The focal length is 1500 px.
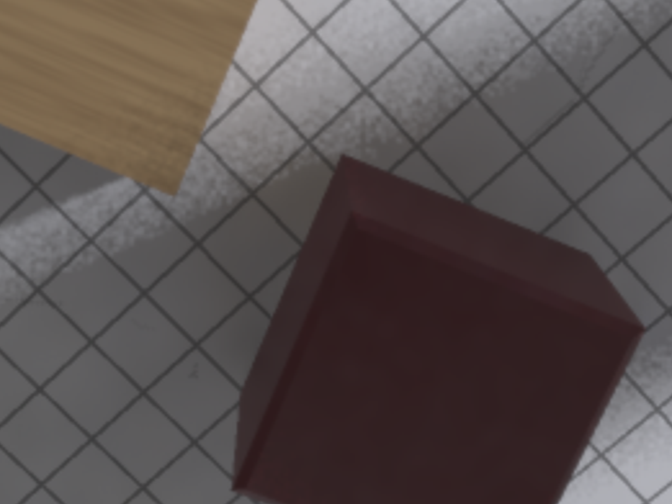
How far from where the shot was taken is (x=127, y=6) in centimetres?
16.9

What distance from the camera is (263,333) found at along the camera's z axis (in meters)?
0.210

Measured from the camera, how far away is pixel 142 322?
0.687ft

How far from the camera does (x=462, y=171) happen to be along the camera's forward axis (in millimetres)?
205

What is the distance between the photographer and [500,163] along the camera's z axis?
0.205 m

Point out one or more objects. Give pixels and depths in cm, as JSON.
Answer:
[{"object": "cube", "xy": [106, 19], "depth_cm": 16.9}, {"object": "block", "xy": [431, 376], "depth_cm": 17.3}]

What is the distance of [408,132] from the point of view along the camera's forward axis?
0.204 metres
